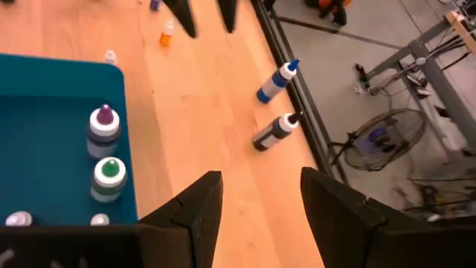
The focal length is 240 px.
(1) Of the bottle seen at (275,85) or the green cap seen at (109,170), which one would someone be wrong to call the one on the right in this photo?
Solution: The green cap.
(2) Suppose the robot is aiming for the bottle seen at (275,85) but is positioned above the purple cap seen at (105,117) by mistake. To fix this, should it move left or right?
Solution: Right.
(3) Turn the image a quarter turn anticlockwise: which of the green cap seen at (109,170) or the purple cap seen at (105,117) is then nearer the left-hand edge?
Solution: The purple cap.
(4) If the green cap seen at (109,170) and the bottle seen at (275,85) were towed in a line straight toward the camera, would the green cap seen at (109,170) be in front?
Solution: Yes.
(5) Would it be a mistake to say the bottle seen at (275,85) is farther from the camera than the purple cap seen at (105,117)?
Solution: No.
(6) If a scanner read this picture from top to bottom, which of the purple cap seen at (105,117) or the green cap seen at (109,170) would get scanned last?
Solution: The green cap.
